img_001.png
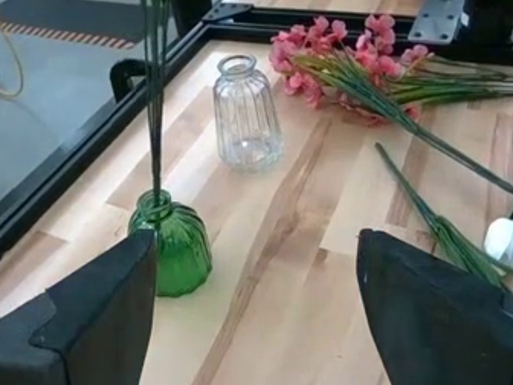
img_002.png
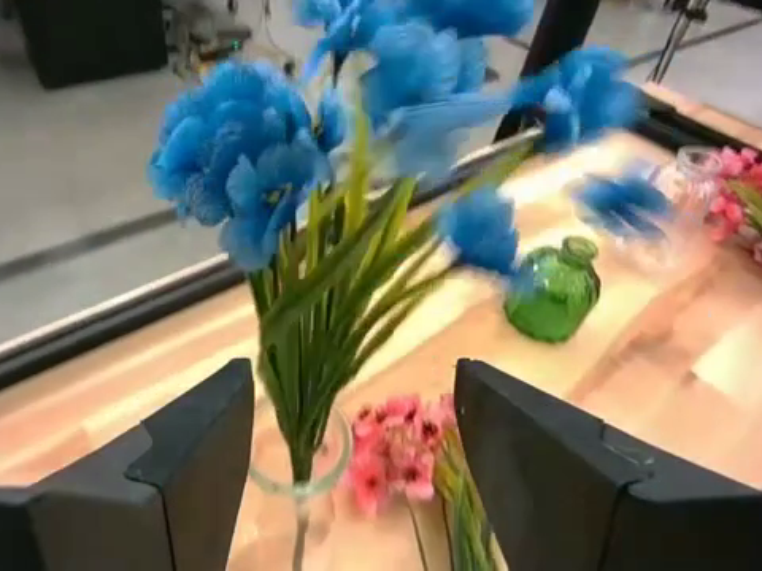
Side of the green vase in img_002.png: right.
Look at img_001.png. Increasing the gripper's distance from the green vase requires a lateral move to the right.
